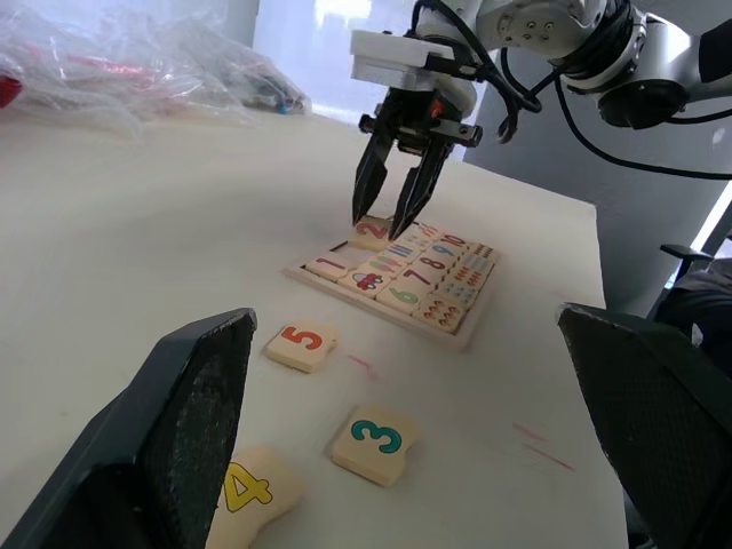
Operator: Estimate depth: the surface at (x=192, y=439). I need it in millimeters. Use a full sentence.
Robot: The surface at (x=192, y=439) has a depth from the camera of 67 millimeters.
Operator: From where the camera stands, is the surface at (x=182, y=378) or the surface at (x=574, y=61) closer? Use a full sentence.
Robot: When the surface at (x=182, y=378) and the surface at (x=574, y=61) are compared by distance to the camera, the closer is the surface at (x=182, y=378).
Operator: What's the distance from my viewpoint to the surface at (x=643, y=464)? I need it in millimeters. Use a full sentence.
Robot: In this image, the depth of the surface at (x=643, y=464) is roughly 73 millimeters.
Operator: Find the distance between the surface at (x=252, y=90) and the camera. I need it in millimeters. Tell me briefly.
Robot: The camera depth at the surface at (x=252, y=90) is 800 millimeters.
